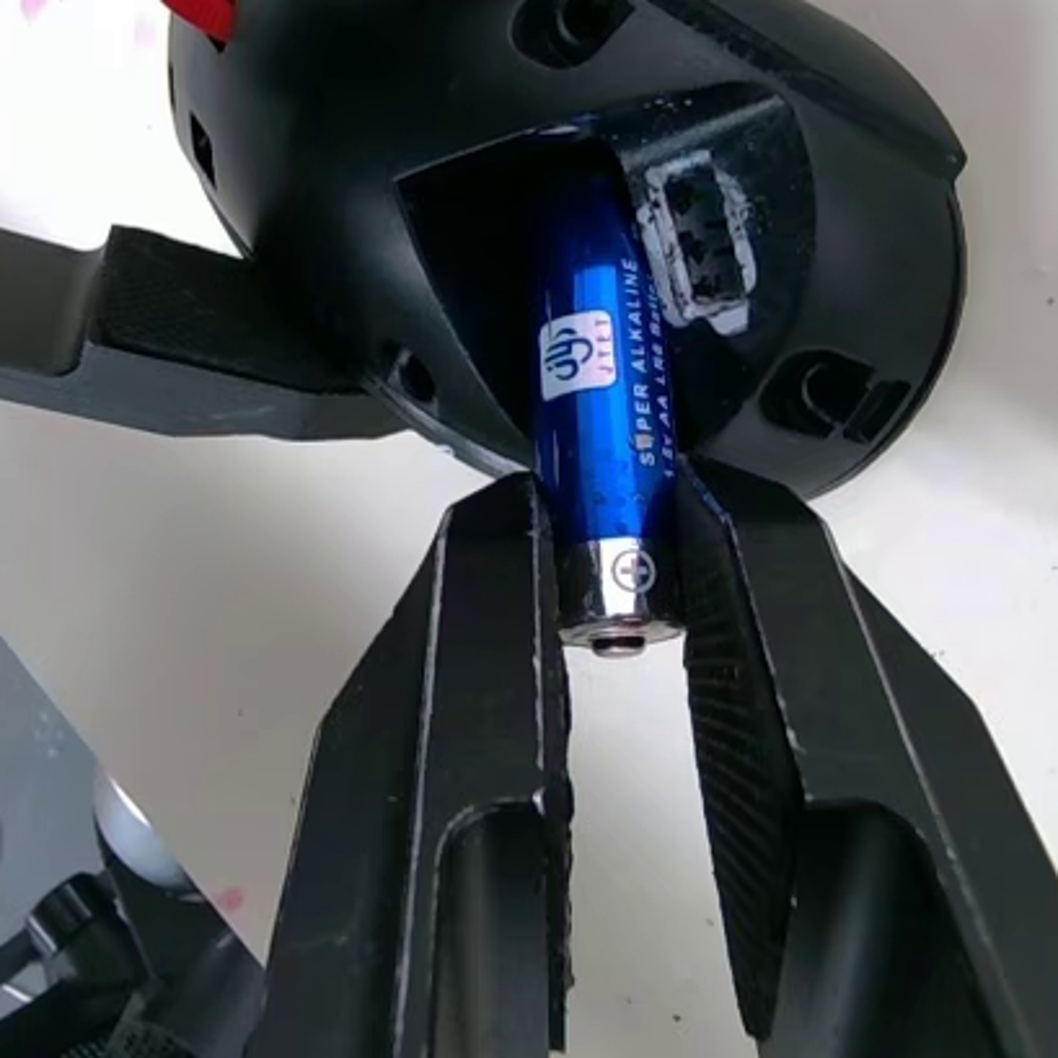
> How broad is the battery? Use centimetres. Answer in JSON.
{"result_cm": 1.3}
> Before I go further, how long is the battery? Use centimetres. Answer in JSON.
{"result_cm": 4.9}
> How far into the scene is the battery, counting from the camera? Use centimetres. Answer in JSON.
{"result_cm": 9.6}
